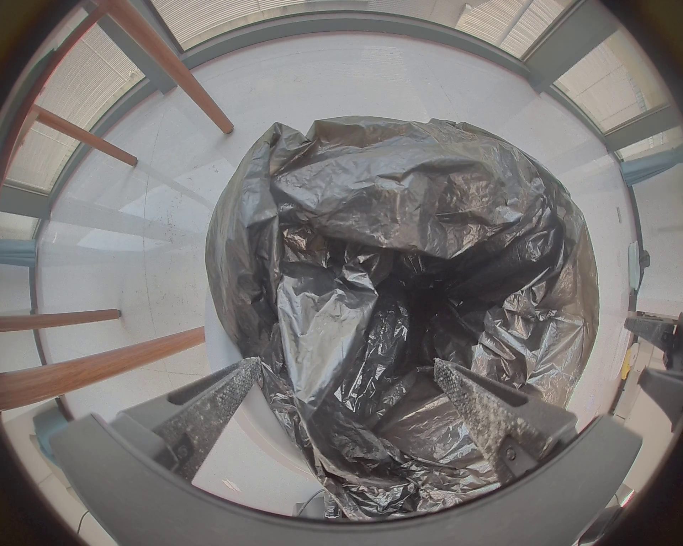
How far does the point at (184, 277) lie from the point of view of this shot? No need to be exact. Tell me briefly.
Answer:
Approximately 12 inches.
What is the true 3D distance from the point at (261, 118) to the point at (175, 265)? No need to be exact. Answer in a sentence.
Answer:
My estimate is 14 inches.
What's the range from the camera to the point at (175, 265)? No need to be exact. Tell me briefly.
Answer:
Maybe 12 inches.
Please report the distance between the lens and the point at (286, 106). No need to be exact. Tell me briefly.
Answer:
Approximately 11 inches.
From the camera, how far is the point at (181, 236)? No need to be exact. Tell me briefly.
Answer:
12 inches, roughly.
